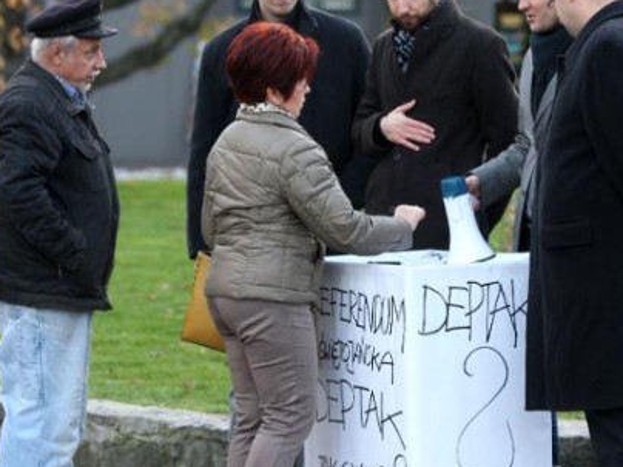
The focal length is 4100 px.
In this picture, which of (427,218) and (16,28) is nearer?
(427,218)

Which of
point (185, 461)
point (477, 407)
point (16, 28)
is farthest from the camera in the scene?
point (16, 28)

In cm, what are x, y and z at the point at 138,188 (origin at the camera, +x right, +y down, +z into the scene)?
(-195, -50, 4625)

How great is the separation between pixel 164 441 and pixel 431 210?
224 centimetres

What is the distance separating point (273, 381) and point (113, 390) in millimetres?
5916

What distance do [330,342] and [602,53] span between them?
1.82 meters

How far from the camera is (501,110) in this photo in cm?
1411

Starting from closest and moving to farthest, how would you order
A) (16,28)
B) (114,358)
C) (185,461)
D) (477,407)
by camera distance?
1. (477,407)
2. (185,461)
3. (114,358)
4. (16,28)

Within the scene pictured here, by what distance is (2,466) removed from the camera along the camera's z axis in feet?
45.0

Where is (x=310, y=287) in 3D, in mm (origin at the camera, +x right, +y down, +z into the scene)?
(-2, 168, 12797)

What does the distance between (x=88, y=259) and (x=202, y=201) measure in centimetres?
75

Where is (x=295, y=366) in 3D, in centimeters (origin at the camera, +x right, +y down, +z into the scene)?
(-5, 41, 1272)

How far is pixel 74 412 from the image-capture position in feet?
45.1

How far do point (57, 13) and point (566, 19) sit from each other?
1974mm

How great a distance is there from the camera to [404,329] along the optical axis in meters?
12.5

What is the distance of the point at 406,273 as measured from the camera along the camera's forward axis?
493 inches

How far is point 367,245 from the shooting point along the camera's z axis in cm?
1266

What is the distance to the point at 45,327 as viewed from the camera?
44.4 ft

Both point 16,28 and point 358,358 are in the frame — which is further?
point 16,28

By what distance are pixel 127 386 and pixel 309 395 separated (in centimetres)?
619

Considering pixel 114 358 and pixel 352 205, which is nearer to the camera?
pixel 352 205

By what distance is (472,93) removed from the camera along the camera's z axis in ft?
46.4

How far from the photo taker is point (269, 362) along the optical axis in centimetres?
1271
